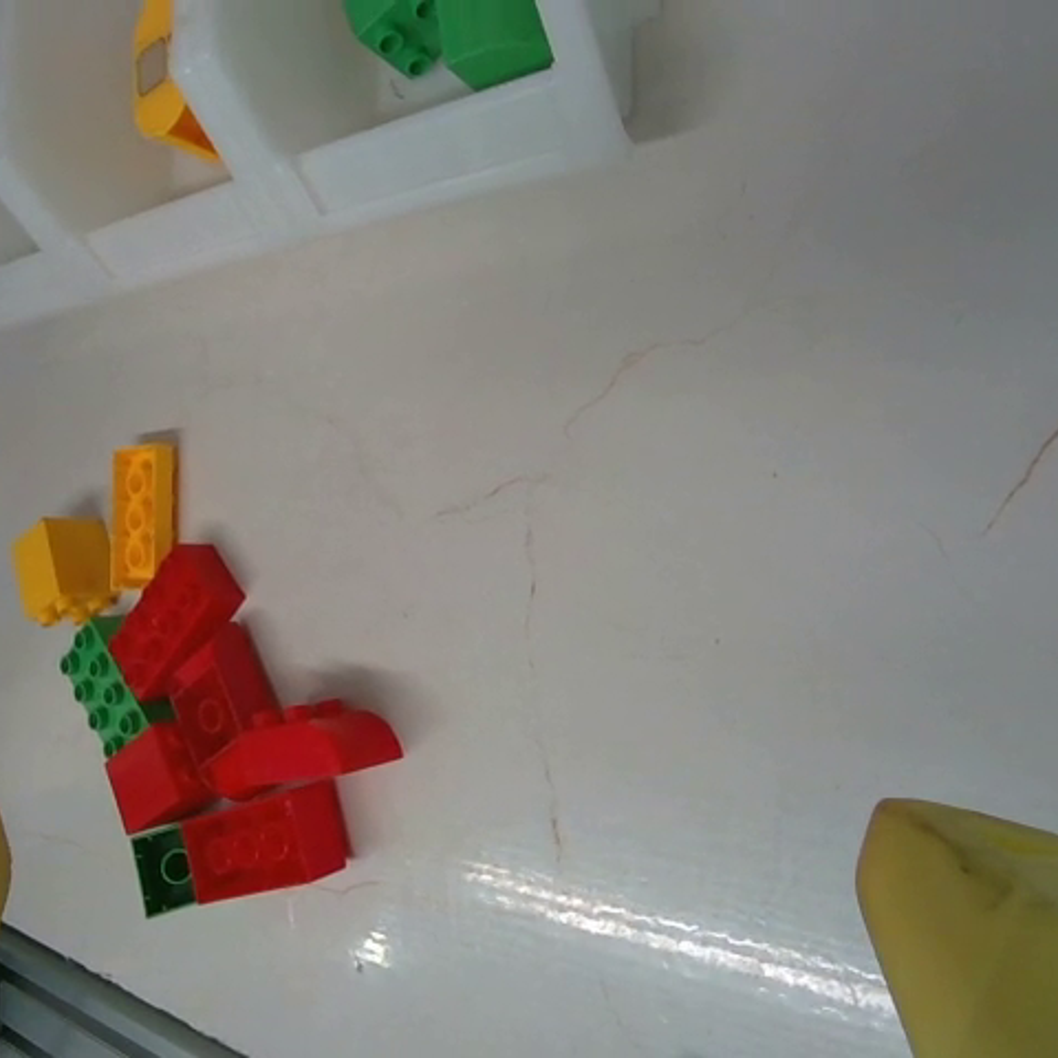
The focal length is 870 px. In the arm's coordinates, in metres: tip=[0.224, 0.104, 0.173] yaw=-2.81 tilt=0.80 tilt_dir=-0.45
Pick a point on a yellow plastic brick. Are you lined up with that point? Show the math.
Yellow plastic brick: at (144, 472)
Where the gripper would land if lowered vertically: (797, 695)
Offset right in the image ≈ -0.265 m
Offset up in the image ≈ 0.076 m
Image right, in the arm's axes = (cos(yaw), sin(yaw)) = (cos(-2.81), sin(-2.81)) = (-0.946, -0.326)
Image up, in the arm's axes = (-sin(yaw), cos(yaw)) = (0.326, -0.946)
Move = offset right × image right + offset up × image up = -0.265 × (-0.946, -0.326) + 0.076 × (0.326, -0.946) = (0.275, 0.014) m
Target = tip + move = (0.224, 0.104) + (0.275, 0.014) = (0.499, 0.118) m
Length of the move = √(0.275² + 0.014²) = 0.275 m
Lined up (within 0.02 m)? 0.275 ≥ 0.02, so no
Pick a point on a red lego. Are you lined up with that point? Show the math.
Red lego: at (192, 594)
Where the gripper would land if lowered vertically: (797, 695)
Offset right in the image ≈ -0.218 m
Offset up in the image ≈ 0.024 m
Image right, in the arm's axes = (cos(yaw), sin(yaw)) = (cos(-2.81), sin(-2.81)) = (-0.946, -0.326)
Image up, in the arm's axes = (-sin(yaw), cos(yaw)) = (0.326, -0.946)
Move = offset right × image right + offset up × image up = -0.218 × (-0.946, -0.326) + 0.024 × (0.326, -0.946) = (0.214, 0.048) m
Target = tip + move = (0.224, 0.104) + (0.214, 0.048) = (0.438, 0.152) m
Length of the move = √(0.214² + 0.048²) = 0.219 m
Lined up (within 0.02 m)? 0.219 ≥ 0.02, so no
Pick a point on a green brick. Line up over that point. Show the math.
Green brick: at (164, 865)
Where the gripper would land if lowered vertically: (797, 695)
Offset right in the image ≈ -0.232 m
Offset up in the image ≈ -0.083 m
Image right, in the arm's axes = (cos(yaw), sin(yaw)) = (cos(-2.81), sin(-2.81)) = (-0.946, -0.326)
Image up, in the arm's axes = (-sin(yaw), cos(yaw)) = (0.326, -0.946)
Move = offset right × image right + offset up × image up = -0.232 × (-0.946, -0.326) + (-0.083) × (0.326, -0.946) = (0.192, 0.154) m
Target = tip + move = (0.224, 0.104) + (0.192, 0.154) = (0.416, 0.258) m
Length of the move = √(0.192² + 0.154²) = 0.246 m
Already lined up (within 0.02 m)? 0.246 ≥ 0.02, so no
